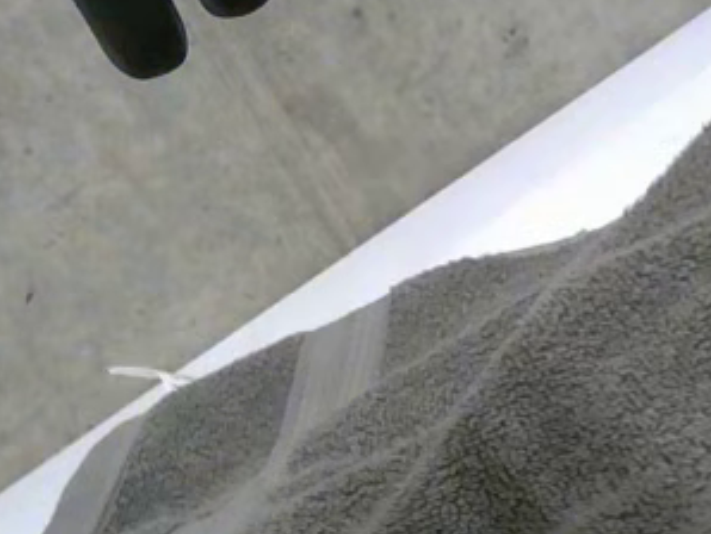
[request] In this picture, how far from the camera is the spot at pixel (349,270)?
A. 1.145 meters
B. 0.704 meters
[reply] B
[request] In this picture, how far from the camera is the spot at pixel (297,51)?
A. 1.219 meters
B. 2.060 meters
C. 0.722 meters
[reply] C
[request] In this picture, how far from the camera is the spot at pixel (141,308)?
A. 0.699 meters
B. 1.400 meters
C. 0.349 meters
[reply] A
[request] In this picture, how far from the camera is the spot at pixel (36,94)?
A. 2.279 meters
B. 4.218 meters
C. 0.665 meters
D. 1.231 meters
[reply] C
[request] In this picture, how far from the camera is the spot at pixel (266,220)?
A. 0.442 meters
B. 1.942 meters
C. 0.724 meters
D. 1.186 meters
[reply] C
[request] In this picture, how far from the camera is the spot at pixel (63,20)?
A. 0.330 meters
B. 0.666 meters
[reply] B
